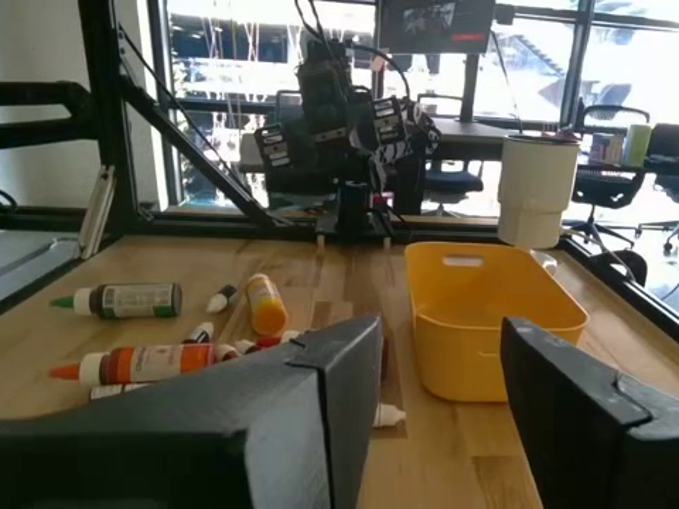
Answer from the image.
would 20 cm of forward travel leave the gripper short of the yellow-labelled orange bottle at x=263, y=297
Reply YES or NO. YES.
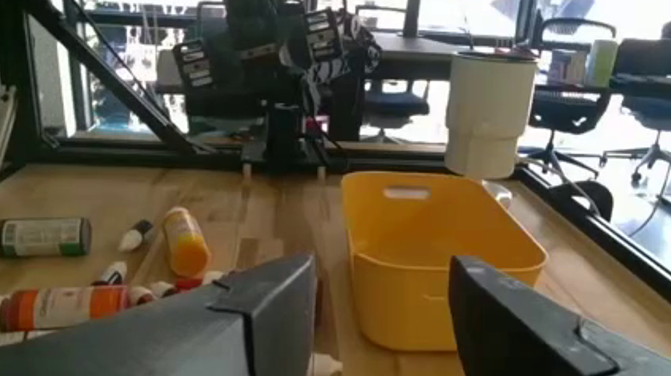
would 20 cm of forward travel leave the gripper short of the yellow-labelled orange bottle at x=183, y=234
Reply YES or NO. YES.
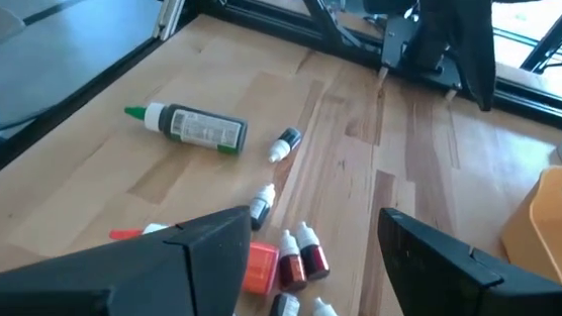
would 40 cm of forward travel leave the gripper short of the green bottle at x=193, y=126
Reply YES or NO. NO.
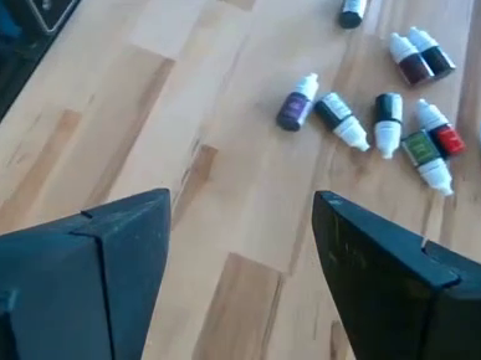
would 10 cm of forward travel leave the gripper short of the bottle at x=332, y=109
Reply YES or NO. YES.
